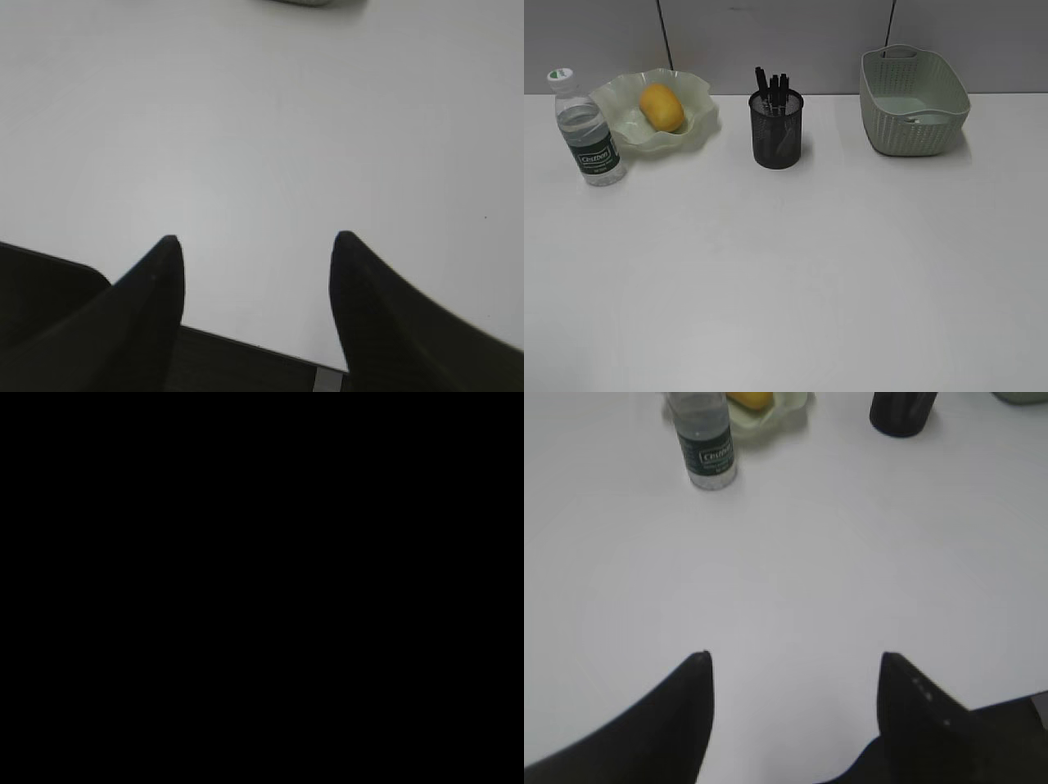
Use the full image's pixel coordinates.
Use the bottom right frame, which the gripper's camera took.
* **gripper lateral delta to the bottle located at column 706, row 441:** left: 8.9 centimeters
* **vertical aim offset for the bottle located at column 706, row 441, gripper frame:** up: 5.0 centimeters
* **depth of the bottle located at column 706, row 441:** 42.7 centimeters
